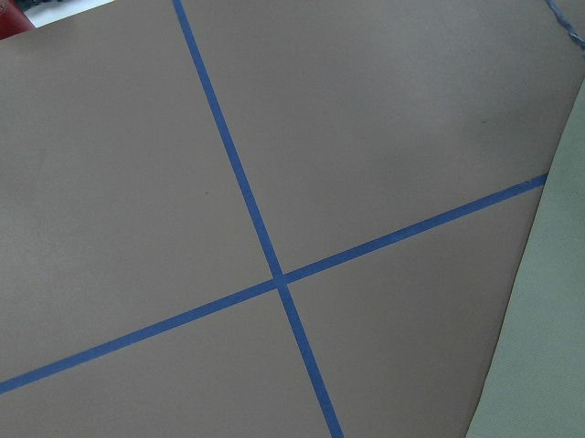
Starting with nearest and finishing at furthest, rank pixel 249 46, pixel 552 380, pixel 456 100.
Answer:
pixel 552 380 < pixel 456 100 < pixel 249 46

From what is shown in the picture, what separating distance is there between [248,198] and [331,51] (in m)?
0.20

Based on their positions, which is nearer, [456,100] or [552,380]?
[552,380]

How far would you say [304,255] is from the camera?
16.35 inches

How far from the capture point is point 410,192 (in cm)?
42.8

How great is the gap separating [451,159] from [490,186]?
0.154ft

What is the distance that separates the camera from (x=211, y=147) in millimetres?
456

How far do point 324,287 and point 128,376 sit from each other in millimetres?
198

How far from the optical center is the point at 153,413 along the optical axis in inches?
14.97

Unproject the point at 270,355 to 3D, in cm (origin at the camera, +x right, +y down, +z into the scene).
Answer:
(-2.1, 12.3, 39.0)

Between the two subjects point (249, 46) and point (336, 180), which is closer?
point (336, 180)

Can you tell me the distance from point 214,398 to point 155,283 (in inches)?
4.80

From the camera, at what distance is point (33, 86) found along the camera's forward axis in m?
0.49

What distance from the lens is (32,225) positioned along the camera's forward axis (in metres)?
0.44

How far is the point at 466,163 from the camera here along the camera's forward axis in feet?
1.42

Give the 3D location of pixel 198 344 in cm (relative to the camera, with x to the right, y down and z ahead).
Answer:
(-8.8, 11.5, 39.6)

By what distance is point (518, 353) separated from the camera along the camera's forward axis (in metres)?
0.38

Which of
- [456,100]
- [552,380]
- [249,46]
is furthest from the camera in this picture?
[249,46]

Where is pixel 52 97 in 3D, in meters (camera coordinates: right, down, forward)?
(-0.275, -0.143, 0.486)

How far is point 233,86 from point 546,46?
351mm

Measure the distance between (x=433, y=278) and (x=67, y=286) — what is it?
356mm

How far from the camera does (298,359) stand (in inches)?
15.23

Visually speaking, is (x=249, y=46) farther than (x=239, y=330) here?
Yes
